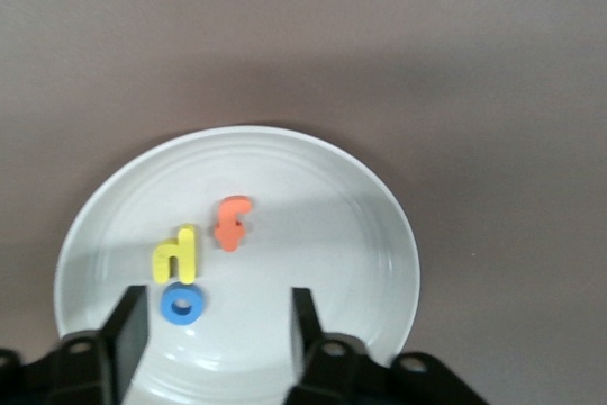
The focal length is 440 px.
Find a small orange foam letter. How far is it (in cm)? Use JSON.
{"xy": [228, 230], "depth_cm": 24.4}
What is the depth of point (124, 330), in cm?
12.8
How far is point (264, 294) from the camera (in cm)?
26.2
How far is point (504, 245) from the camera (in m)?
0.27
